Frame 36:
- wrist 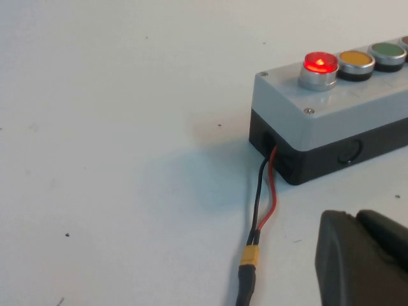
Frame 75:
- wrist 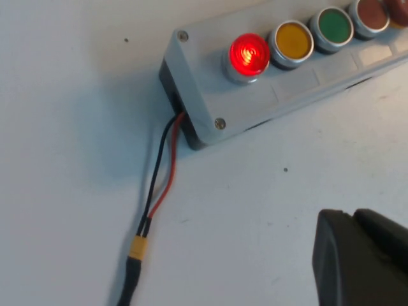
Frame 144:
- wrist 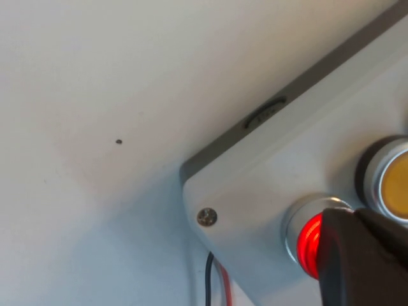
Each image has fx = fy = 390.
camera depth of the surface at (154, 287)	206 mm.
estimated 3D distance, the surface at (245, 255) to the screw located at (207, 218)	20 mm.
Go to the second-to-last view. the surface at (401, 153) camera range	346 mm.
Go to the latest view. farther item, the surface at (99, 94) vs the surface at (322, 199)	The surface at (99, 94).
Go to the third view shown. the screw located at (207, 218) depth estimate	128 mm.
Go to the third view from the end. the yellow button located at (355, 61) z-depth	296 mm.
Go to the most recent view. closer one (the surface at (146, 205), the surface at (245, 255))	The surface at (245, 255).
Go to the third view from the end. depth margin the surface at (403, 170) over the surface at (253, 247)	68 mm.
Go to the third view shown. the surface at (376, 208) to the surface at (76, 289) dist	152 mm.
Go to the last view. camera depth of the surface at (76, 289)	201 mm.
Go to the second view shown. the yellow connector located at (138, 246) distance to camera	273 mm.
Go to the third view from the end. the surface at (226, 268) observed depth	252 mm.
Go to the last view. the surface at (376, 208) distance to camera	122 mm.
